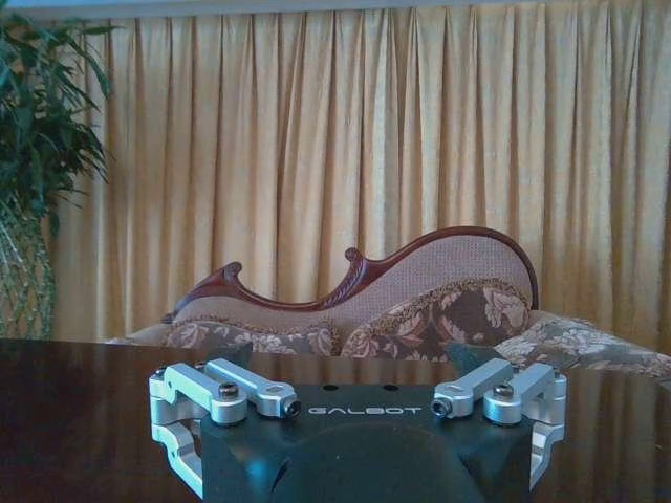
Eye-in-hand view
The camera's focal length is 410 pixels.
[request] Where along the depth axis is the point at (x=588, y=62), counting from the camera (feet)? A rough figure will do.
[reply] 7 feet, roughly.
[request] At what distance from the camera does the point at (x=116, y=219) appear (feet)? A rough figure will do.
[reply] Somewhere near 8 feet.
[request] Checking: how far is the point at (x=588, y=62) from the point at (x=341, y=153) (feet)? A rough figure will do.
[reply] approx 5 feet
[request] Find the depth of the point at (x=581, y=249). Give it in feet. A rough figure will do.
[reply] Somewhere near 8 feet.
[request] Measure how far the point at (x=474, y=173) and the point at (x=273, y=222) are from each other. Give it in feet. A rough figure will do.
[reply] Just about 4 feet.
